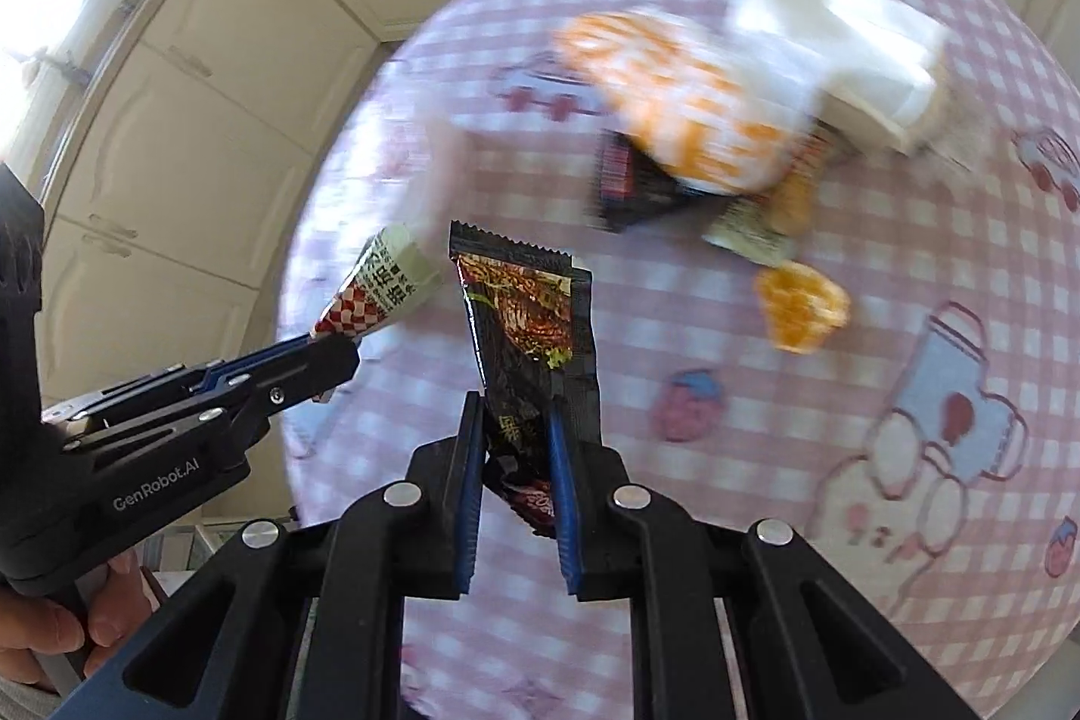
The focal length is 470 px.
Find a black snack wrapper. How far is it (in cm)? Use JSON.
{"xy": [523, 295], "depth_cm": 13.2}
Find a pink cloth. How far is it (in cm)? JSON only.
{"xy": [885, 479], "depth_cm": 12.8}
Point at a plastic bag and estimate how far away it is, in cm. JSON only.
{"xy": [721, 118], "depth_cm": 12.8}
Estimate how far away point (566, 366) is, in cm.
12.7
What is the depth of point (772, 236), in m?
0.165
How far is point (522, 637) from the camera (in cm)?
16.5
